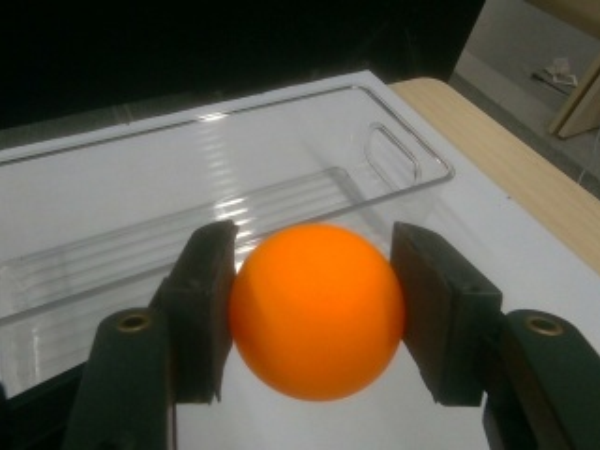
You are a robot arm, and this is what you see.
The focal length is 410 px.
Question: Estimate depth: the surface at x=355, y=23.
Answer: The scene depth at the surface at x=355, y=23 is 136.0 cm.

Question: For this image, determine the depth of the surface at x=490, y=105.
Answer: From the viewpoint of this photo, the surface at x=490, y=105 is 165.7 cm away.

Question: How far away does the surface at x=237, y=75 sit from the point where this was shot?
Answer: The estimated depth of the surface at x=237, y=75 from the camera is 135.9 cm.

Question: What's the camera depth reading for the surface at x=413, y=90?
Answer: Along the camera's viewing axis, the surface at x=413, y=90 is 45.5 cm out.

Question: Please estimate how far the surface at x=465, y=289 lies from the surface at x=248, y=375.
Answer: The distance from the surface at x=465, y=289 to the surface at x=248, y=375 is 17.0 cm.

